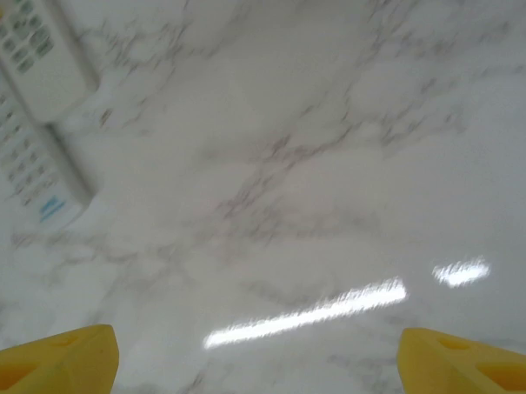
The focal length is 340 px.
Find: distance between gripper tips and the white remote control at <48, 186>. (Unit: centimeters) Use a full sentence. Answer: The separation between the fingertips and the white remote control at <48, 186> measures 23.4 centimeters.
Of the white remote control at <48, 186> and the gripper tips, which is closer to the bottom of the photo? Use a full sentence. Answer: The gripper tips are closer to the bottom edge than the white remote control at <48, 186>.
